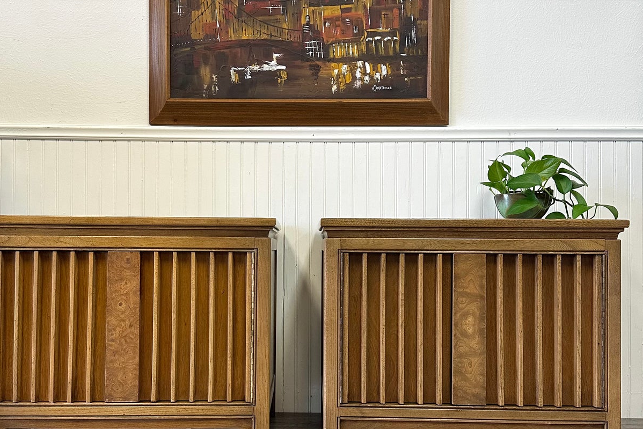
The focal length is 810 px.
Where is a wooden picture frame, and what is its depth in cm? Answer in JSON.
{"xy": [291, 104], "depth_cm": 215.1}
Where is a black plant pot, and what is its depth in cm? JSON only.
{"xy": [530, 212], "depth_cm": 191.0}
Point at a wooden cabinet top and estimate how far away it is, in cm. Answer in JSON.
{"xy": [122, 226], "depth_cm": 178.8}
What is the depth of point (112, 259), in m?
1.787
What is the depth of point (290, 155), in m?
2.168
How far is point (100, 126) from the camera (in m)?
2.173
